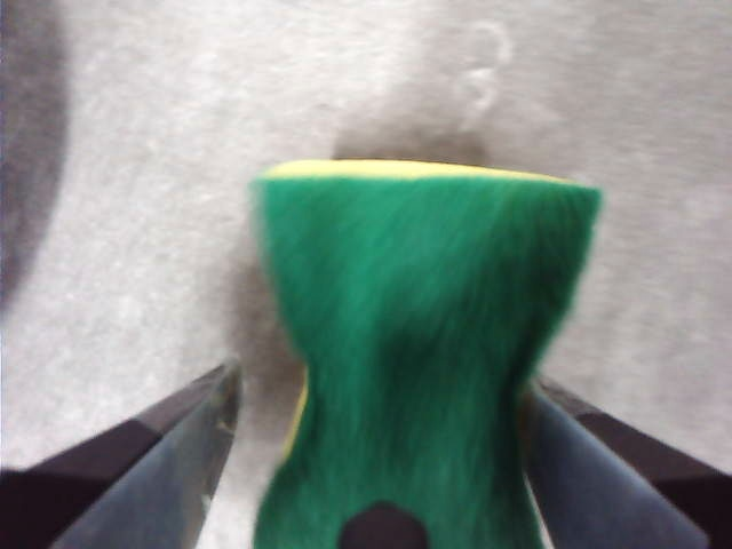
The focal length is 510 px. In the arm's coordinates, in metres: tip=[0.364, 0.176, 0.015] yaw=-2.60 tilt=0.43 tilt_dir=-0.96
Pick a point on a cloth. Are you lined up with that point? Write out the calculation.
Cloth: at (423, 344)
Spot straight below the gripper: (374, 372)
Error right in the image ≈ 0.010 m
Error up in the image ≈ 0.010 m
Image right, in the arm's axes = (cos(yaw), sin(yaw)) = (cos(-2.60), sin(-2.60)) = (-0.857, -0.516)
Image up, in the arm's axes = (-sin(yaw), cos(yaw)) = (0.516, -0.857)
Move = error right × image right + error up × image up = 0.010 × (-0.857, -0.516) + 0.010 × (0.516, -0.857) = (-0.003, -0.014) m
Goal = tip + move = (0.364, 0.176) + (-0.003, -0.014) = (0.361, 0.162) m
Distance to move = √((-0.003)² + (-0.014)²) = 0.014 m
Lined up (within 0.02 m)? 0.014 < 0.02, so yes
